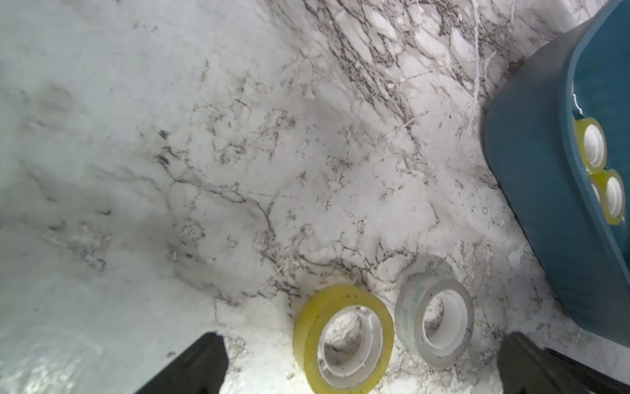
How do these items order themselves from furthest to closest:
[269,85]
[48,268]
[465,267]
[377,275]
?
[465,267] > [377,275] > [269,85] > [48,268]

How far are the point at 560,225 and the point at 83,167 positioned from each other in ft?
0.814

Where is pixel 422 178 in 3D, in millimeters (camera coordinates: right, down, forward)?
(69, -11, 175)

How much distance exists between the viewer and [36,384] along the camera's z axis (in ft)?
0.382

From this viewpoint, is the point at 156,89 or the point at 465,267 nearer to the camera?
the point at 156,89

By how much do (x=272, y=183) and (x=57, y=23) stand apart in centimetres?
9.4

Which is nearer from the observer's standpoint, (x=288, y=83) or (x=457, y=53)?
(x=288, y=83)

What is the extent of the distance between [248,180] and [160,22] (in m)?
0.071

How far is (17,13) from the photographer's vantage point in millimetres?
114

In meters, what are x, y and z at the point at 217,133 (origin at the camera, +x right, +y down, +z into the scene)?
(-0.042, -0.027, 0.135)

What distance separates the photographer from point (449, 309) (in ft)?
0.561

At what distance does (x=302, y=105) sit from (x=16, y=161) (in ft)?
0.347

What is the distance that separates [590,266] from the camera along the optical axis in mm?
164

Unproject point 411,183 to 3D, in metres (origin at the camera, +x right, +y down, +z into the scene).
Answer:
(0.061, -0.008, 0.172)

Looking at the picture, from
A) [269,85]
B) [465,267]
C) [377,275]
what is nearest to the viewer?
[269,85]

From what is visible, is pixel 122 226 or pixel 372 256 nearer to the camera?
pixel 122 226

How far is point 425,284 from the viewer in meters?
0.158

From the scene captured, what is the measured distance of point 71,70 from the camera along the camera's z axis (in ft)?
0.390

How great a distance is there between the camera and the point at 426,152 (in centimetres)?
17.6

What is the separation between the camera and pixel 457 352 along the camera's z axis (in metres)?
0.160

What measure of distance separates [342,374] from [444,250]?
0.094 m

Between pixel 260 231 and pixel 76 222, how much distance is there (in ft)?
0.214

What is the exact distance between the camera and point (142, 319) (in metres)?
0.126
